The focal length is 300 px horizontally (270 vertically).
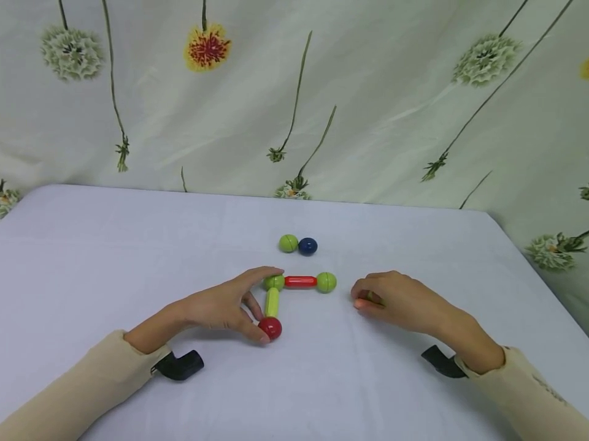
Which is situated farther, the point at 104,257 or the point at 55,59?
the point at 104,257

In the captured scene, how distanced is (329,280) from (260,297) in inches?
4.48

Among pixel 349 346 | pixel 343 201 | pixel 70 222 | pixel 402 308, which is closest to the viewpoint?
pixel 402 308

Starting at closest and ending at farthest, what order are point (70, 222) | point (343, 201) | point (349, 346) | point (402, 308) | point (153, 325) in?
point (153, 325) → point (402, 308) → point (349, 346) → point (70, 222) → point (343, 201)

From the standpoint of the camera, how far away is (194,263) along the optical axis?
0.505 meters

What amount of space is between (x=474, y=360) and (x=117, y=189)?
69.9cm

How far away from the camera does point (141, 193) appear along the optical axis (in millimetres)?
621

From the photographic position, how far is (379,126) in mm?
537

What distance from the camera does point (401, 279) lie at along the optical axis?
41.6 cm

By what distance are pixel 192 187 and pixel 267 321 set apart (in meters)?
0.365

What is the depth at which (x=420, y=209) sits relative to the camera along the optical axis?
69.8 cm

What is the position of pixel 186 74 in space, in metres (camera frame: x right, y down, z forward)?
(-0.168, -0.252, 0.451)

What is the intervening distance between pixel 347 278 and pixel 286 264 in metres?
0.111

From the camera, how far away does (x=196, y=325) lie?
0.350 m

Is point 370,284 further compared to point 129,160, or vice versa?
point 129,160

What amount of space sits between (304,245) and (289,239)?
0.099 ft

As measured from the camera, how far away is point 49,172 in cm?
58.2

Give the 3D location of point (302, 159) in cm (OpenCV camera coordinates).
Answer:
(1.5, -13.1, 57.9)

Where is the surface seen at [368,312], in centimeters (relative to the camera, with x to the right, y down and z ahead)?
(11.3, 15.8, 46.6)

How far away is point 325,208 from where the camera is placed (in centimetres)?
65.7

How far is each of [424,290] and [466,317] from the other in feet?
0.183

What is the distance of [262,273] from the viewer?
44.9 cm
